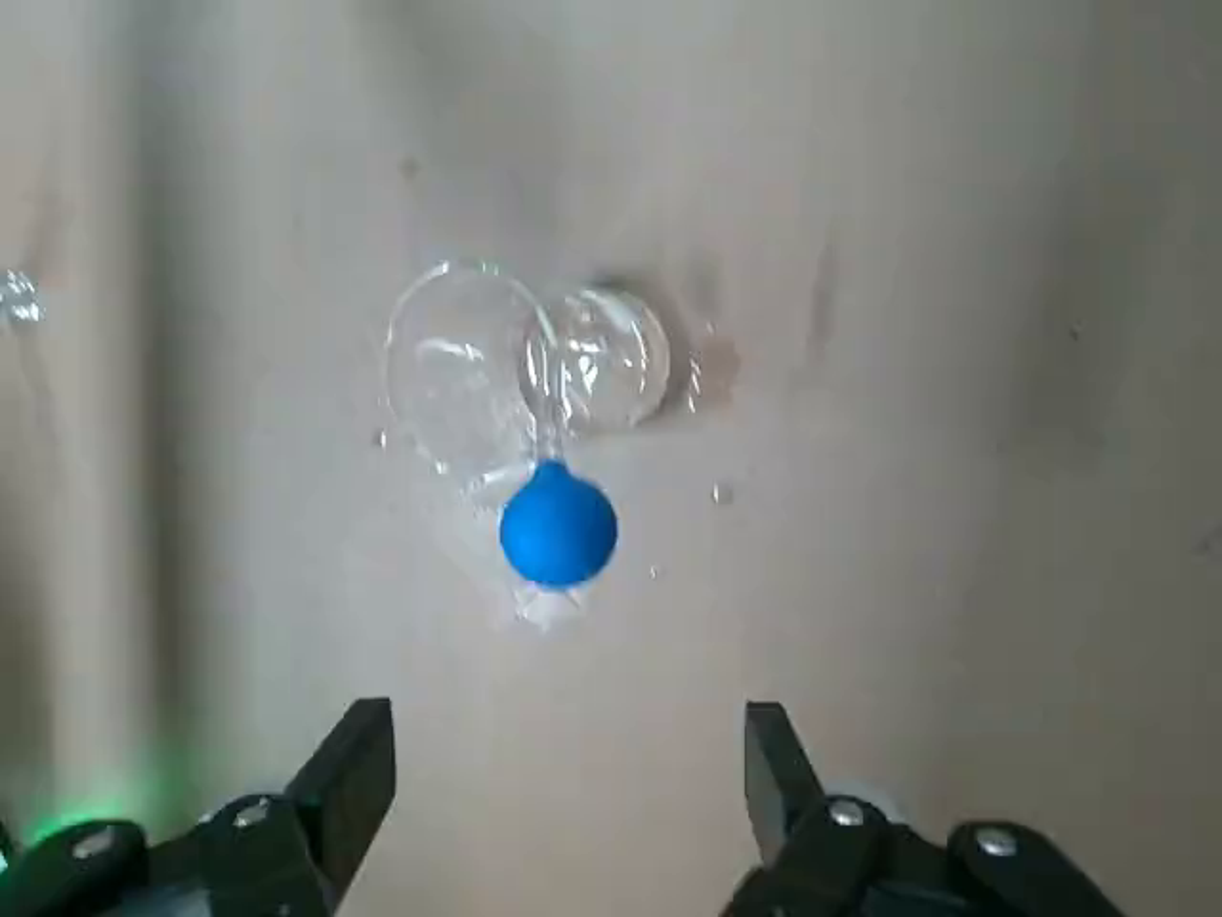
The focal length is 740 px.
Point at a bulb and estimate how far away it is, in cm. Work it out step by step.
Position in the image: (558, 526)
Endpoints: (520, 576), (596, 485)
Span in the image = sqrt((596 - 520)^2 + (576 - 485)^2) = 119 px
Physical span ≈ 3.4 cm
Distance from the camera = focal length * physical span / span in the image = 740 * 3.4 / 119 = 21.1 cm
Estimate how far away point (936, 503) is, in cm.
34.7
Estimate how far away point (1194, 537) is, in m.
0.30
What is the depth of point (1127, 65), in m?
0.29
